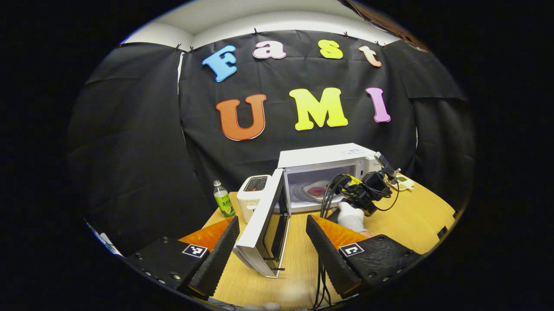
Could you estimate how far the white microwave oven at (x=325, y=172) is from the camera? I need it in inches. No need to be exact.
24 in
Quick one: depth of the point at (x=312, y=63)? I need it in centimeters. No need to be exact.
68 cm
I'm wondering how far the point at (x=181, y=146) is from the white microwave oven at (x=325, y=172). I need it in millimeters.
804 mm
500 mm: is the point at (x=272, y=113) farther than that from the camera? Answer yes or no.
Yes
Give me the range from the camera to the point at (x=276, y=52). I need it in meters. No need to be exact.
0.65 m
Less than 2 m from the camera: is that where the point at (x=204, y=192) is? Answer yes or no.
Yes
